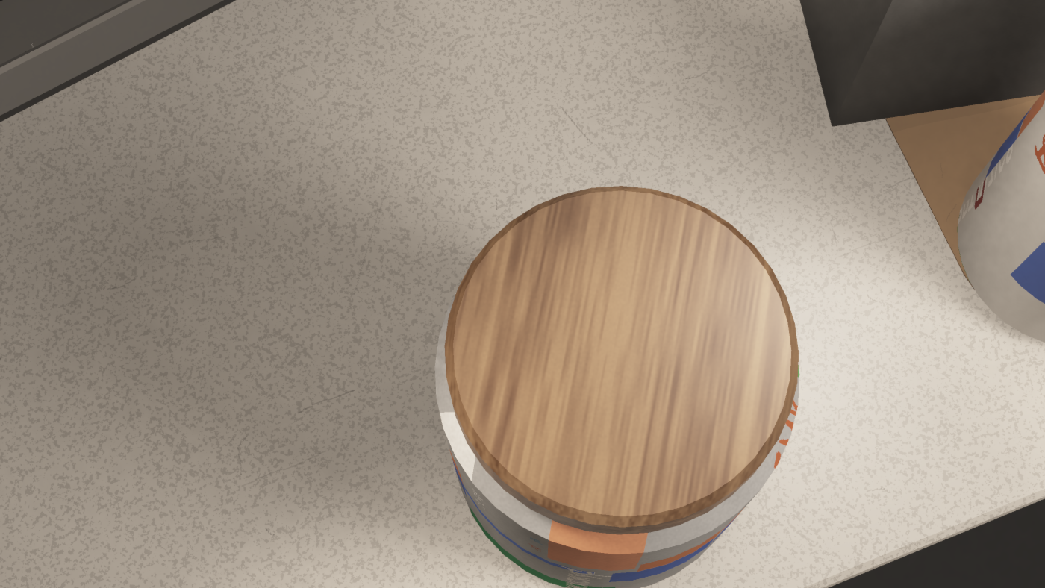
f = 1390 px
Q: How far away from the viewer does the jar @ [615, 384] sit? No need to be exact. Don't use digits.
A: thirty centimetres
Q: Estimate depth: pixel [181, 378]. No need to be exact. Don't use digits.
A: forty-two centimetres
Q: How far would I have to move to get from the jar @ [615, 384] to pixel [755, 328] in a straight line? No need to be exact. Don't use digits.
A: three centimetres
